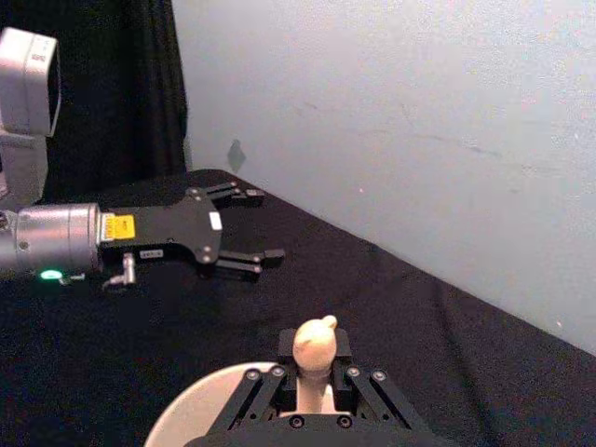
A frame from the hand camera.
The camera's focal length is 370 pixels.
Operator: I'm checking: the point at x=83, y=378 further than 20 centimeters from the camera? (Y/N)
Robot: Y
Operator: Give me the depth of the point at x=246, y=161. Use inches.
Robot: Roughly 29.9 inches.
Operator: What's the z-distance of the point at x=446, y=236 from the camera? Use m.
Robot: It's 0.469 meters away.
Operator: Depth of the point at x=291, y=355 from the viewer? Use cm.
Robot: 14.1 centimeters from the camera.
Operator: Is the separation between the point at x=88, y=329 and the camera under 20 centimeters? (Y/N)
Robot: N
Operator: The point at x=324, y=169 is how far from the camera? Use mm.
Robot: Depth: 599 millimeters.
